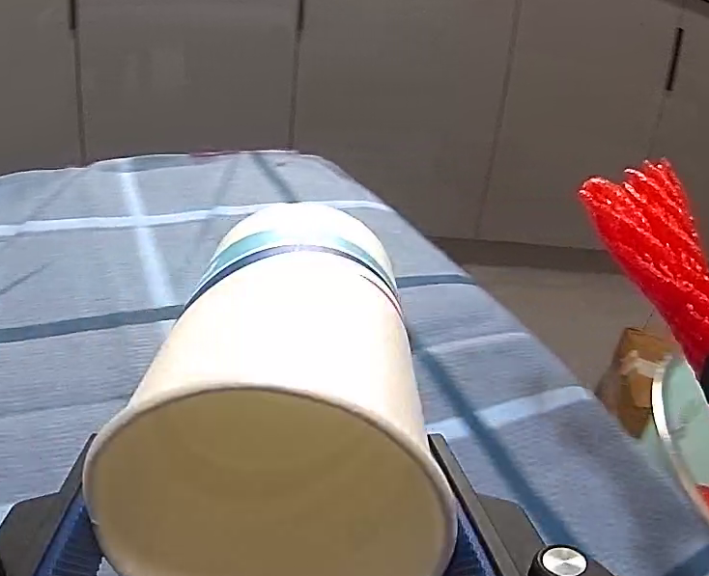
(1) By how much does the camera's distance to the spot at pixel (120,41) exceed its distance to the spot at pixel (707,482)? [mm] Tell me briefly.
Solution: About 618 millimeters.
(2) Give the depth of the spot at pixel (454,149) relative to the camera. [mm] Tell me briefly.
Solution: Close to 1205 millimeters.
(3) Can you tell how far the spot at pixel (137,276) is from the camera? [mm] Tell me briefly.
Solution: Approximately 300 millimeters.
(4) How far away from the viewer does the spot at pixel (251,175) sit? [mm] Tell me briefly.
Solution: The depth is 428 millimeters.
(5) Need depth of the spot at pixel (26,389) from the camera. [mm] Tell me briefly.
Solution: It's about 218 millimeters away.
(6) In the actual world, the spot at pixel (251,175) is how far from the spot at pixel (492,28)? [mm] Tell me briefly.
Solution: Approximately 849 millimeters.
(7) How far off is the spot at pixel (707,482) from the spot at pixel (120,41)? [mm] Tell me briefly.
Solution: Roughly 1119 millimeters in a straight line.
